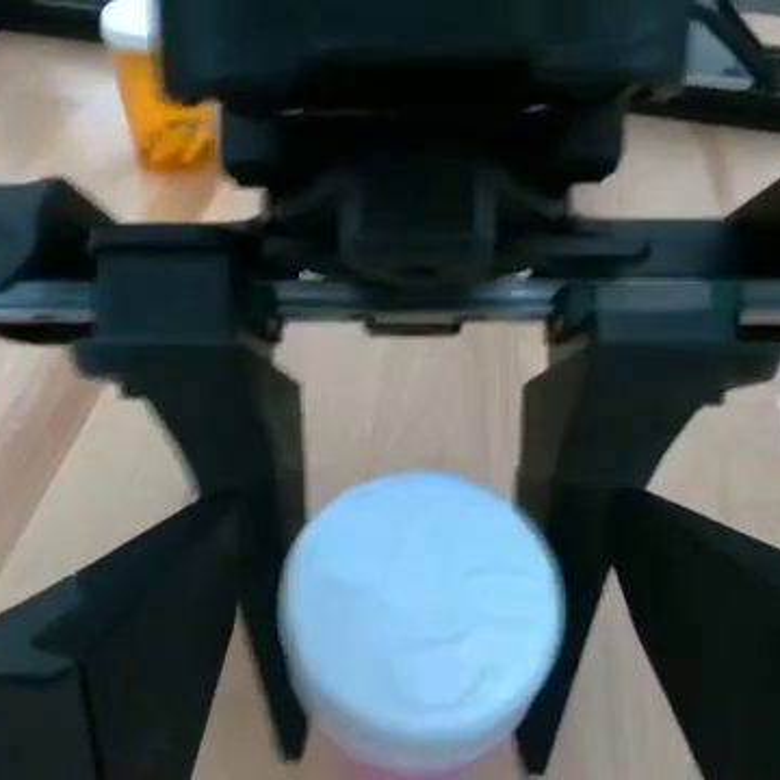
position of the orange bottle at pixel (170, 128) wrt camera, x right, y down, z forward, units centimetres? (-8.6, -12.1, 31.9)
